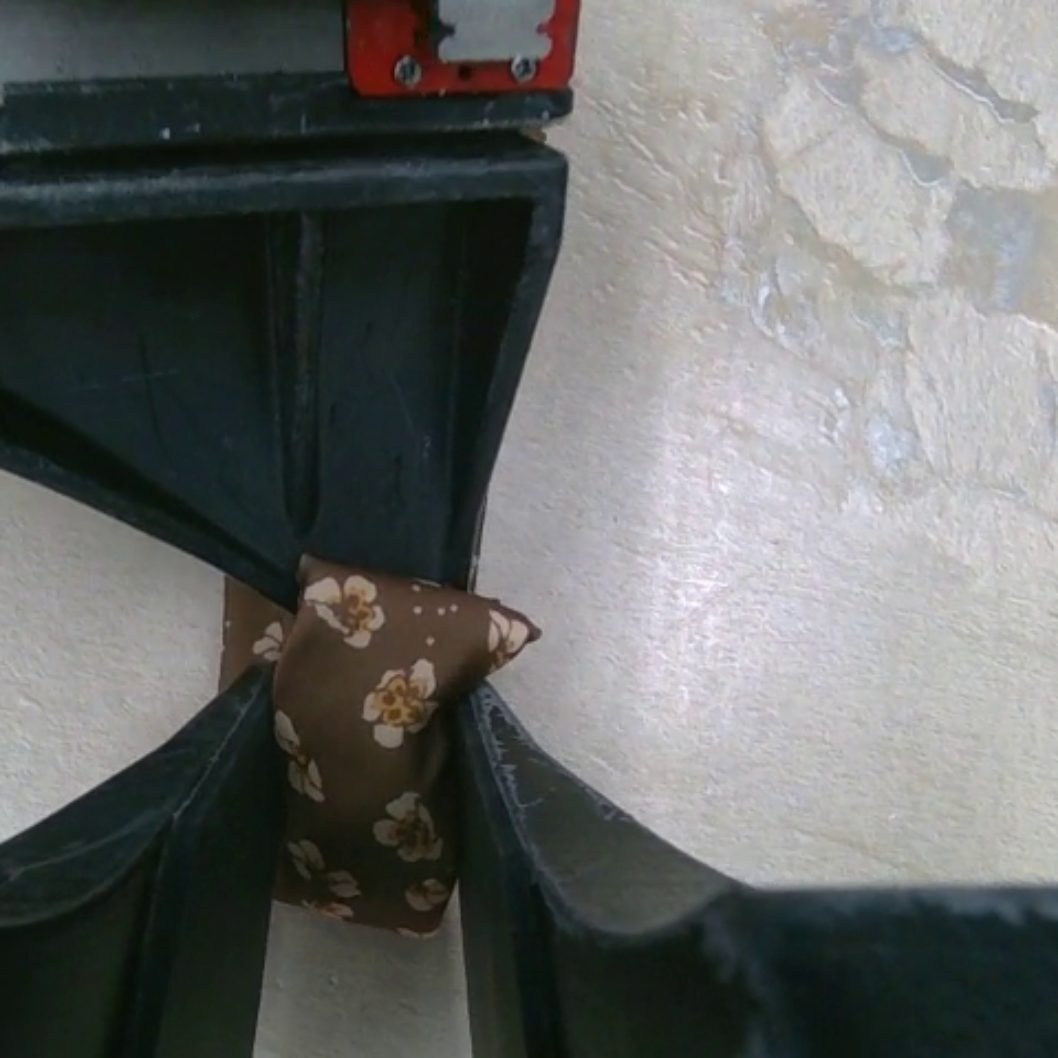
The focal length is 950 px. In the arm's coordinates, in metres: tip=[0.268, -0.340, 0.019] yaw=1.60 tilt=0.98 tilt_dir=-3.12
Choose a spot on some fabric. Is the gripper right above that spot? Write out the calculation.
Fabric: at (393, 644)
Going straight down, the gripper lands at: (369, 689)
Offset right in the image ≈ 0.004 m
Offset up in the image ≈ 0.007 m
Image right, in the arm's axes = (cos(yaw), sin(yaw)) = (cos(1.60), sin(1.60)) = (-0.029, 1.000)
Image up, in the arm's axes = (-sin(yaw), cos(yaw)) = (-1.000, -0.029)
Move = offset right · image right + offset up · image up = 0.004 · (-0.029, 1.000) + 0.007 · (-1.000, -0.029) = (-0.007, 0.004) m
Goal = tip + move = (0.268, -0.340) + (-0.007, 0.004) = (0.261, -0.336) m
Length of the move = √((-0.007)² + 0.004²) = 0.008 m
Lined up (within 0.02 m)? 0.008 < 0.02, so yes
